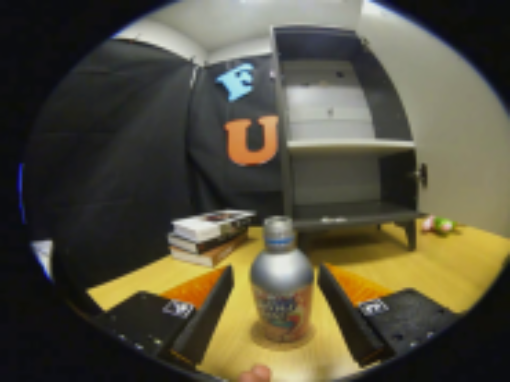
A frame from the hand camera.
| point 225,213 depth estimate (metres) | 0.601 |
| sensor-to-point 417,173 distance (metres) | 0.256 |
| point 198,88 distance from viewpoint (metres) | 0.905 |
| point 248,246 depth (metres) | 0.561 |
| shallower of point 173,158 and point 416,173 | point 416,173 |
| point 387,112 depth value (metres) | 0.363 |
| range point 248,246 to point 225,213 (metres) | 0.154 |
